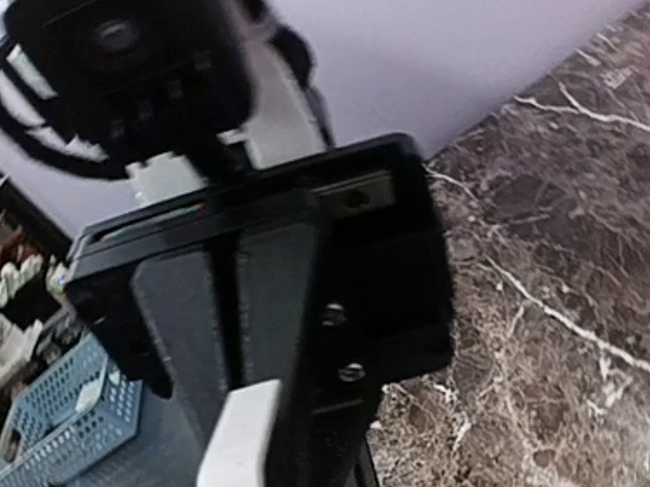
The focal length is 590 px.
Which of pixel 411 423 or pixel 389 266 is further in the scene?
pixel 411 423

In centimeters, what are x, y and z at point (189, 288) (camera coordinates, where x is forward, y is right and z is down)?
(13.0, -3.0, 1.0)

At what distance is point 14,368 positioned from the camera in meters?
1.27

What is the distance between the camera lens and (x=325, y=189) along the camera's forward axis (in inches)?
6.01

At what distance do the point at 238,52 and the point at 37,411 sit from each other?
40.02 inches

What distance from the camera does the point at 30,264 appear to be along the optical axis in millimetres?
1272

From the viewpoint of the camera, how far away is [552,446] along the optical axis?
0.39 meters

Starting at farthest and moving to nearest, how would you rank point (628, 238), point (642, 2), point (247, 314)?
point (642, 2) → point (628, 238) → point (247, 314)

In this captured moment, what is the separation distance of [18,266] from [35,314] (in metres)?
0.14

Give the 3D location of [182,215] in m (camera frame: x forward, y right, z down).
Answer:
(0.151, -0.037, -0.007)

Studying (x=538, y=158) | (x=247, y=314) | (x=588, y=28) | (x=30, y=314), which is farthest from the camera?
(x=30, y=314)

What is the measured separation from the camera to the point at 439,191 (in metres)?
0.73

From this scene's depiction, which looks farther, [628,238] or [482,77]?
[482,77]

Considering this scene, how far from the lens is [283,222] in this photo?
136 mm

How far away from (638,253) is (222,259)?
1.413 ft

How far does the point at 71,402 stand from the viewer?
944 mm

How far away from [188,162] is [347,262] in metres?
0.05

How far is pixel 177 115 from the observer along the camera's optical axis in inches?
4.38

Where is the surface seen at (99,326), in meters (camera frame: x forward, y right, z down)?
(0.153, -0.062, 0.022)

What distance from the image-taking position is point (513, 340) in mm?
482

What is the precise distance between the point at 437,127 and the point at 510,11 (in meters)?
0.20

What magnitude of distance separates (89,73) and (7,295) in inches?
55.17
